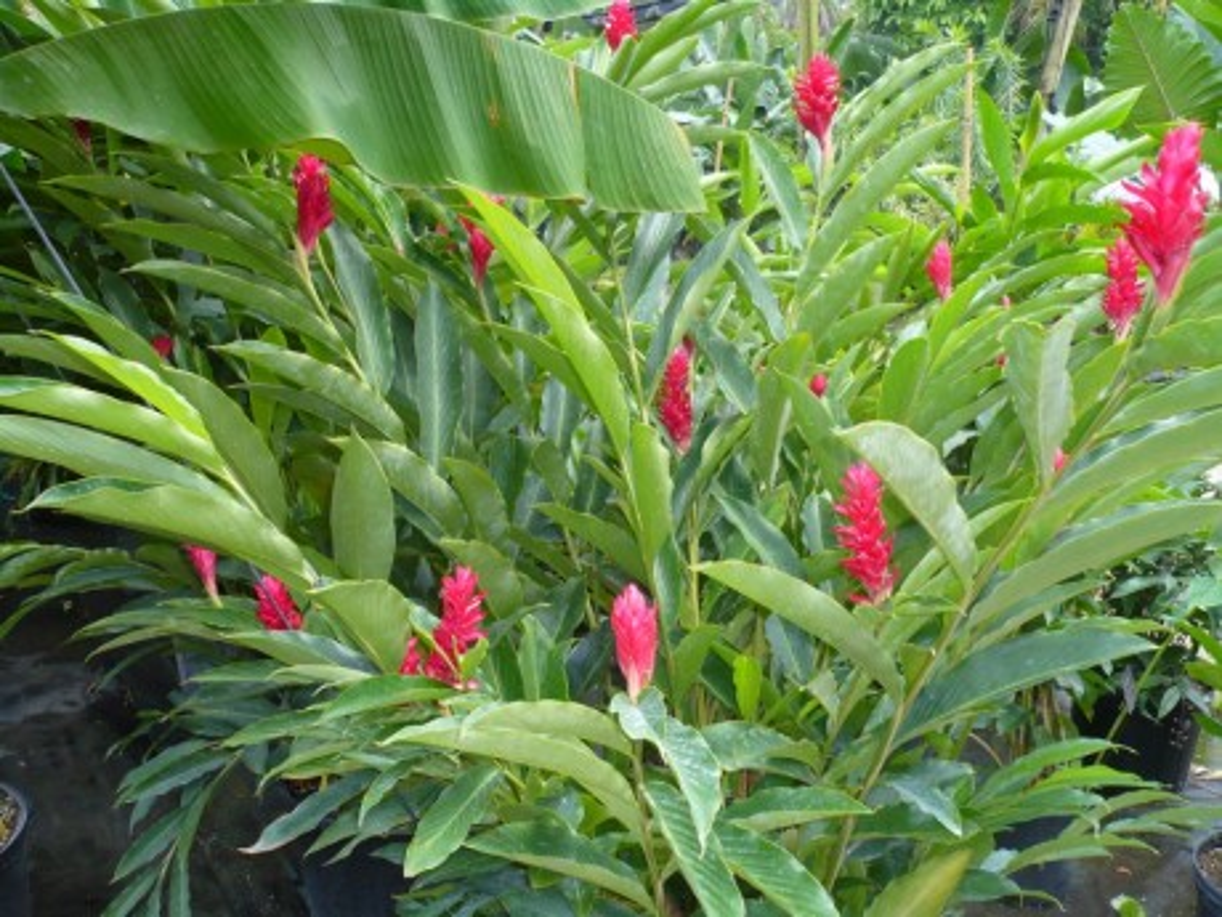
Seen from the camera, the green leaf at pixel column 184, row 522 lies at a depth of 217 cm.
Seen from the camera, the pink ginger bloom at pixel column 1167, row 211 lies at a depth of 210 cm.
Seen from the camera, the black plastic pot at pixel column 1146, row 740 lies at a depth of 475 cm.
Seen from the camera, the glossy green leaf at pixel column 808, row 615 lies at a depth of 231 cm.
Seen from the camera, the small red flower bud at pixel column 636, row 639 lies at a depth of 223 cm.
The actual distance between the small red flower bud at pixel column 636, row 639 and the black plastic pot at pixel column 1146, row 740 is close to 290 cm.
